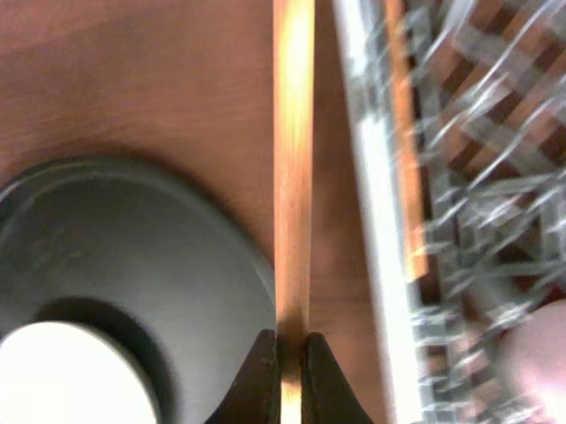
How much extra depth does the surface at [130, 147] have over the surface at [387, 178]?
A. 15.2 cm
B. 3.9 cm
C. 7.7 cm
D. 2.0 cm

A.

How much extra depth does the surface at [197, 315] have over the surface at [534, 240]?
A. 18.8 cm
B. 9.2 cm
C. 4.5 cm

B.

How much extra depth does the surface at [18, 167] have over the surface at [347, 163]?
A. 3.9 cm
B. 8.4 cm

B.

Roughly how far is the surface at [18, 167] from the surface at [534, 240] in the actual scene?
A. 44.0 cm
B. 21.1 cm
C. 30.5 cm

A.

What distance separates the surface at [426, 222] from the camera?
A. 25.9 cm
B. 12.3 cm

A.

